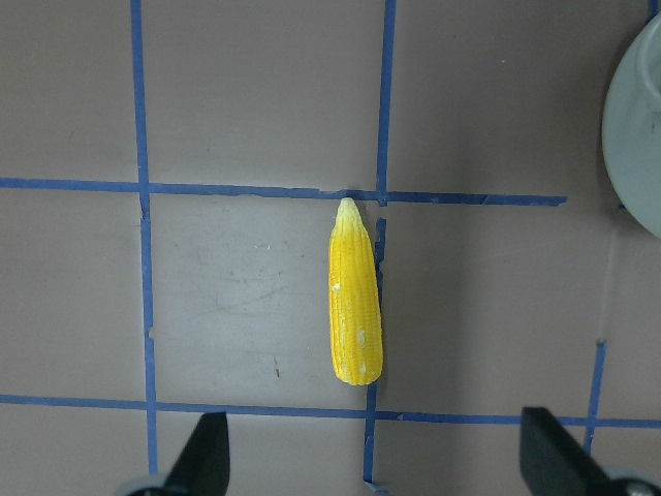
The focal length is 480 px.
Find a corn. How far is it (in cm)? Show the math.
Position in the image: (356, 348)
Edges: (347, 198), (358, 385)
Apparent size = √((358 - 347)² + (385 - 198)²) = 187 px
Real size ≈ 18.2 cm
Distance = focal length · real size / apparent size = 480 · 18.2 / 187 = 46.7 cm
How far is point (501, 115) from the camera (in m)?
0.46
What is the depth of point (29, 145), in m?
0.47
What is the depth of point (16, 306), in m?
0.51
